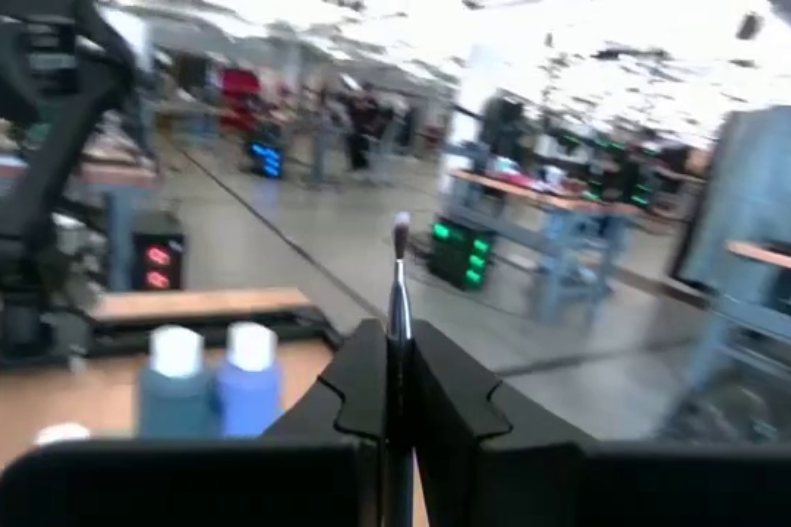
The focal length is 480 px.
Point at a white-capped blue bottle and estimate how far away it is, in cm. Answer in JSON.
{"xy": [249, 372], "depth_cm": 32.3}
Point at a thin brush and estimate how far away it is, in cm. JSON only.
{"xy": [403, 467], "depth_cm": 8.6}
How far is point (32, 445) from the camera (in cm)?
42.0
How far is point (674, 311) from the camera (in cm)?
379.4
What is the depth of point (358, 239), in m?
4.362
